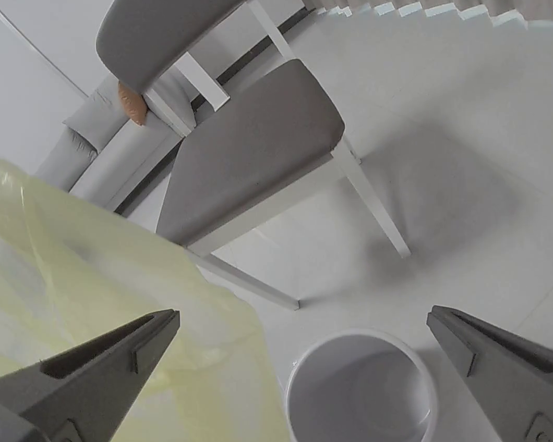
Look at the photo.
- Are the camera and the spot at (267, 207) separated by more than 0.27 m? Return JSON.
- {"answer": true}
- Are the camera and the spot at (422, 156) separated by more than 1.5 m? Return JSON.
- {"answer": false}
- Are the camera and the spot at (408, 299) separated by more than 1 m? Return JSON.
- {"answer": false}
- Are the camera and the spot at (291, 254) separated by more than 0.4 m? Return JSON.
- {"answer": true}
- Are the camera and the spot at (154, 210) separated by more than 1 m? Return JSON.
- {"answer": true}
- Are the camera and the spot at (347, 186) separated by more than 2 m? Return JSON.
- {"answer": false}
